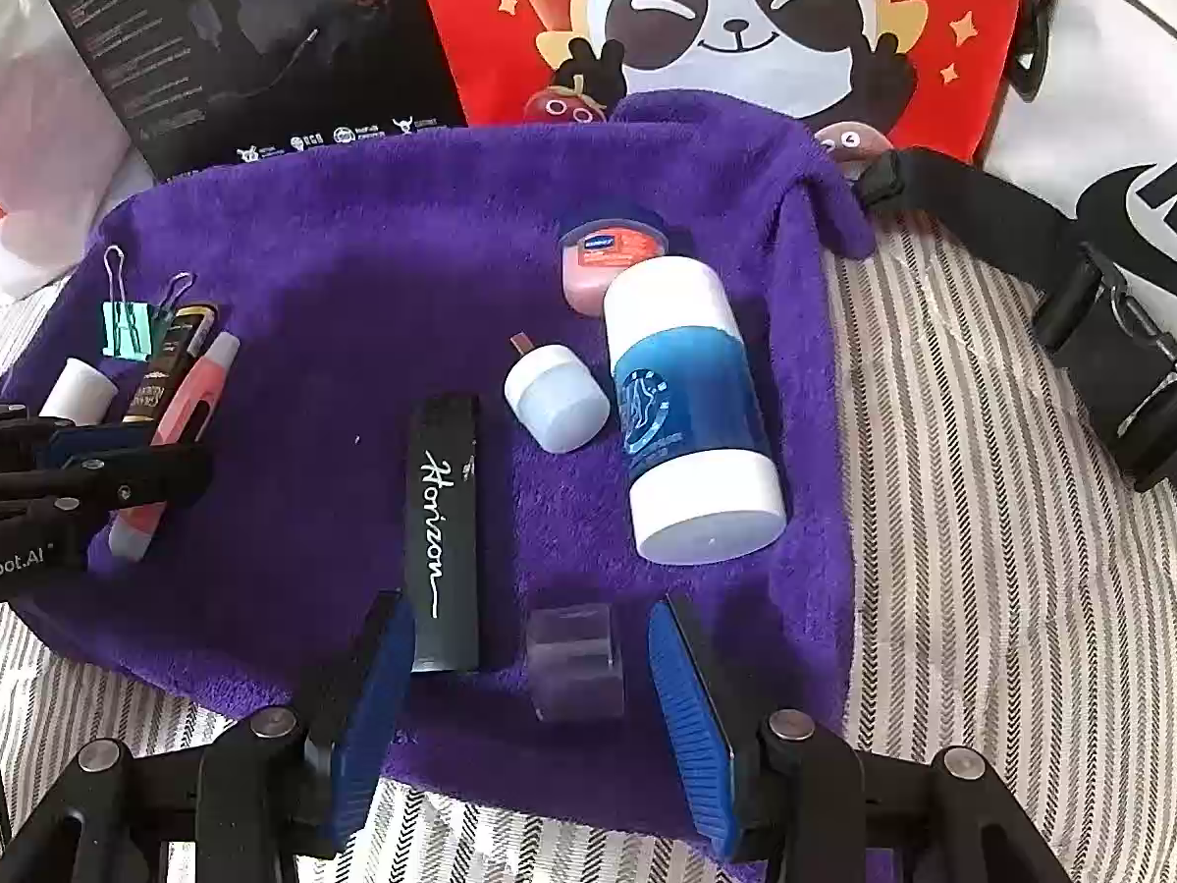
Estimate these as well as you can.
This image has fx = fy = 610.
The pink tube sits toward which compass direction, east or west, if this photo was taken with the camera level and looking north?
west
For someone facing the camera, would it be right to tell them the pink tube is on their left compared to the white USB plug?
no
Sweeping the blue-and-white bottle at 693,415 closer to the black Horizon bar: fingers go on which side of the blue-and-white bottle at 693,415, right or left, in the camera view?
right
